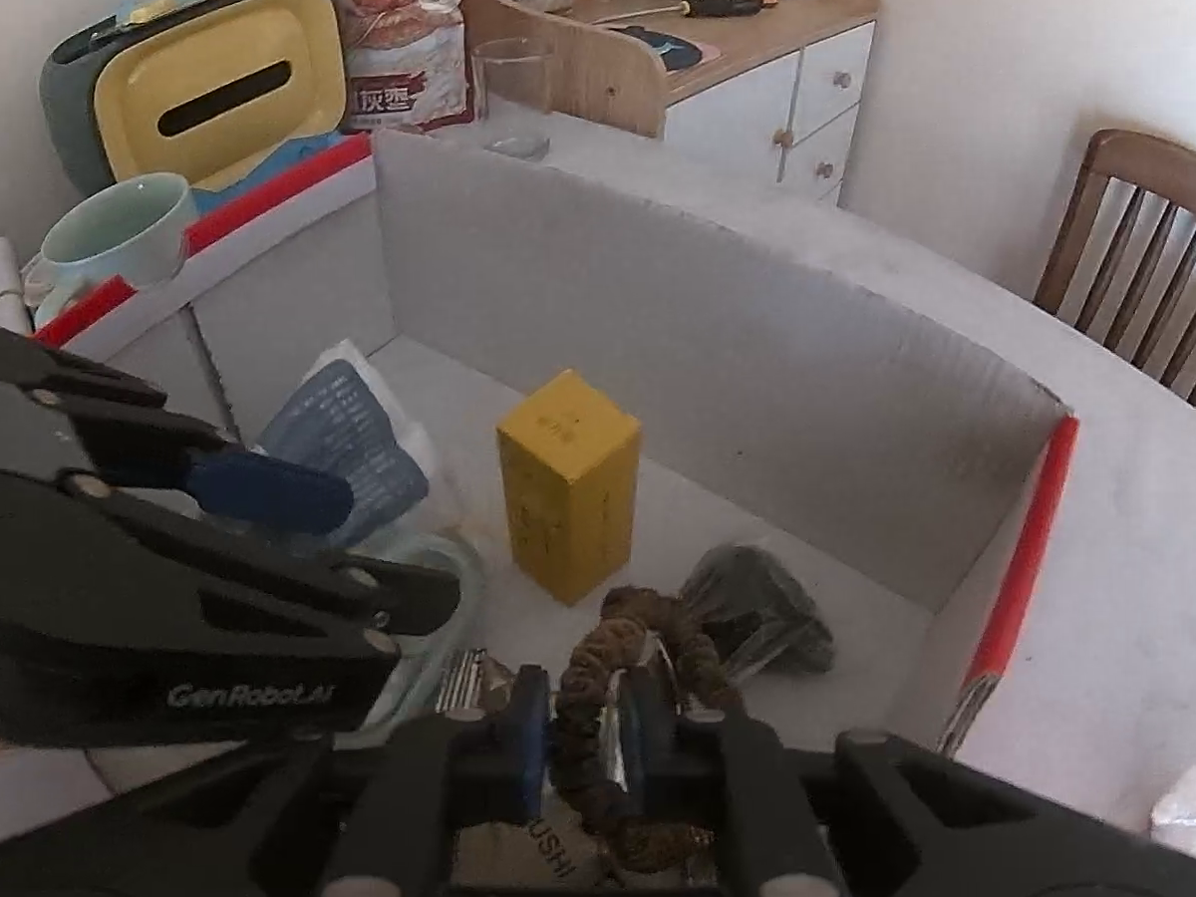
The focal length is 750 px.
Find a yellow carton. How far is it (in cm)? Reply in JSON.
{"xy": [570, 488], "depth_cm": 20.4}
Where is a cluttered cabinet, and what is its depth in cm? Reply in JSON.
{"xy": [759, 70], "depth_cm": 59.5}
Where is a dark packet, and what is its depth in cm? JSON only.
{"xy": [759, 608], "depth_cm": 21.4}
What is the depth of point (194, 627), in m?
0.095
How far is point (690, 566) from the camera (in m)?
0.266
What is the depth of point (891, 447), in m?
0.219
